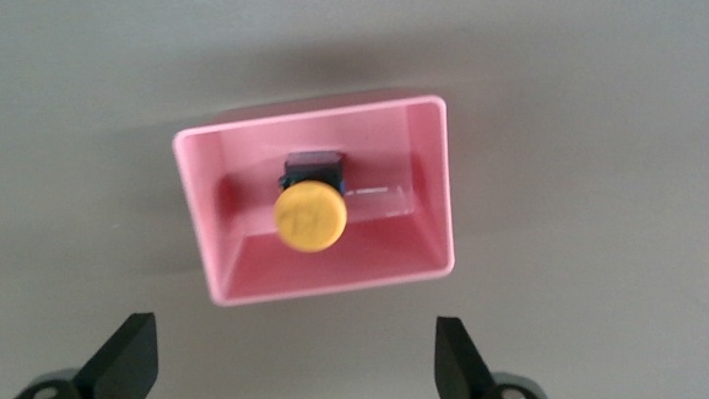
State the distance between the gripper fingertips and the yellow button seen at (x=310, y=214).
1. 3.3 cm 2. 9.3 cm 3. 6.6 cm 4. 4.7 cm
2

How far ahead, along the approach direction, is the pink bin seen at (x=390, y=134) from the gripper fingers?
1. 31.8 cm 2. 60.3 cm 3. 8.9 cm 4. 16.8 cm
4

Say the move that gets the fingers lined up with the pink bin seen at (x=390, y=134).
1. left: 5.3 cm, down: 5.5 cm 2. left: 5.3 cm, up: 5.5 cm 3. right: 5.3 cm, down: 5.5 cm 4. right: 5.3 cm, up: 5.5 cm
4

